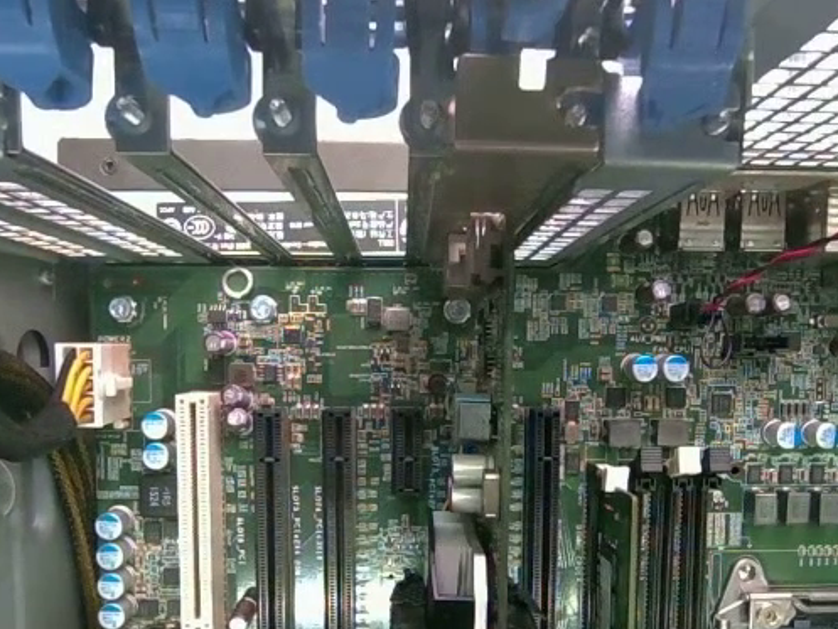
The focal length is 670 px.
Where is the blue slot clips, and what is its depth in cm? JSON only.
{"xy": [348, 48], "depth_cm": 8.0}
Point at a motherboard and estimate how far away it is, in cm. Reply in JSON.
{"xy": [702, 425], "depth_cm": 20.6}
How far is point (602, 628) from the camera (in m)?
0.206
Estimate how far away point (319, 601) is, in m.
0.204
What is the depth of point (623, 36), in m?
0.084
